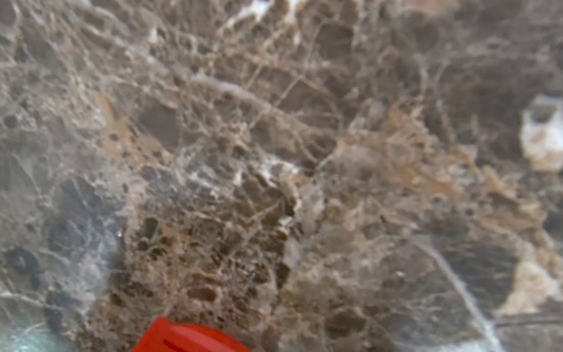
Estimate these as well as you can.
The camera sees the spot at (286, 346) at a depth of 3.7 inches.
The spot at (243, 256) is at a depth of 3.5 inches.
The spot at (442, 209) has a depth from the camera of 3.7 inches.
